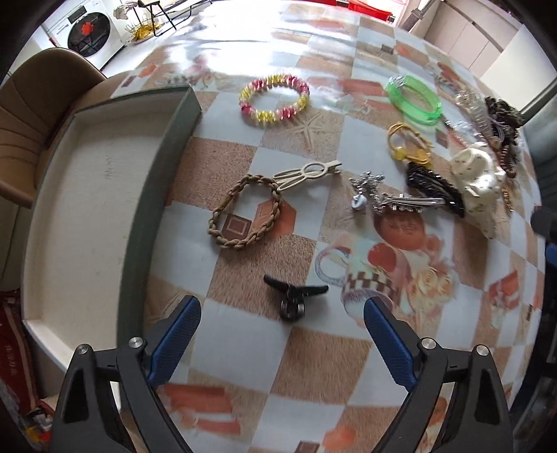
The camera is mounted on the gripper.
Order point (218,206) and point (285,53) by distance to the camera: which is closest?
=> Point (218,206)
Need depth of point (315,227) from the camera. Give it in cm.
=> Approx. 15.8 centimetres
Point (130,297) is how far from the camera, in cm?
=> Approx. 12.4 centimetres
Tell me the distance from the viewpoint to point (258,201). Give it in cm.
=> Approx. 16.2 centimetres
